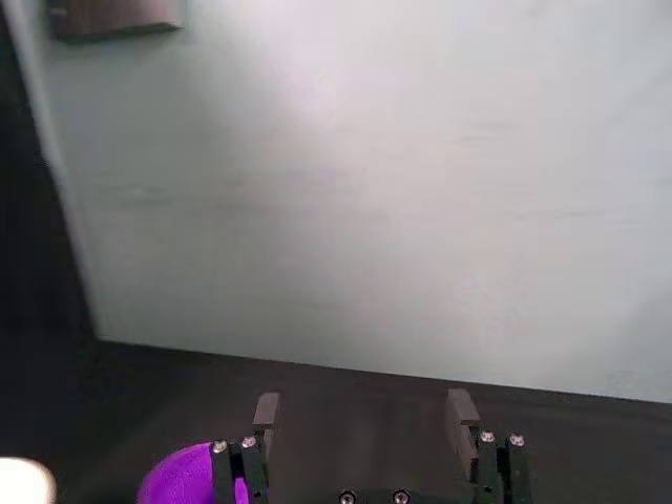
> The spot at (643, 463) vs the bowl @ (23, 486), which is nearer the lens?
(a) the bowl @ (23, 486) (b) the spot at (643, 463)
a
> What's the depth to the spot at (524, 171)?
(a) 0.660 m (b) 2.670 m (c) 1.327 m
a
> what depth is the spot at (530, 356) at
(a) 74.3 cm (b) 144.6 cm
a
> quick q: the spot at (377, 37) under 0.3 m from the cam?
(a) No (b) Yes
a
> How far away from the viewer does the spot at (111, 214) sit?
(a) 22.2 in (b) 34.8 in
b
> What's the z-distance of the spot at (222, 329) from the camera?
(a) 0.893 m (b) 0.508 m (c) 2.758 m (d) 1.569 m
a
